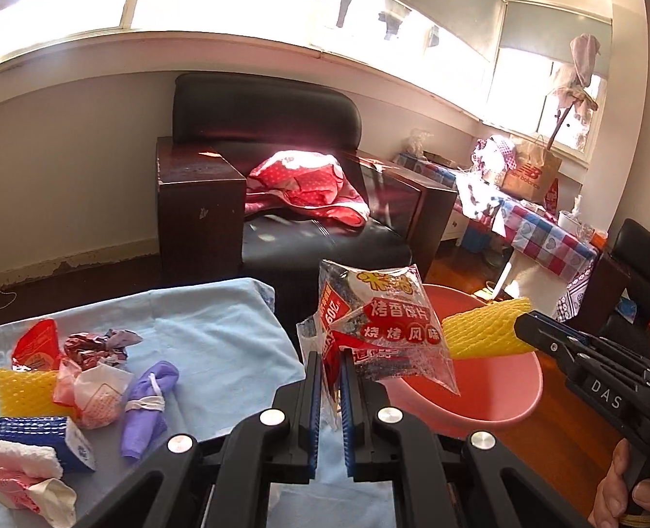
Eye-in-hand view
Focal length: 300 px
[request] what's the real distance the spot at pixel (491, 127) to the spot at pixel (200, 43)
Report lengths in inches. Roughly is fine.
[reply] 80 inches
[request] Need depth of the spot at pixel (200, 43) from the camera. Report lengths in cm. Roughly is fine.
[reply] 83 centimetres
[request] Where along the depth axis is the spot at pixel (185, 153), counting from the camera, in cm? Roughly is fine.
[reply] 73 centimetres
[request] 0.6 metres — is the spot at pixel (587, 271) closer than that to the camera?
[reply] Nope
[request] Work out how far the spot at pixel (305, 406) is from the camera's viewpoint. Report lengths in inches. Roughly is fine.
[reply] 3 inches
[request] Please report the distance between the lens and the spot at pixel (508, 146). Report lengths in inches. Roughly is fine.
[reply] 56 inches
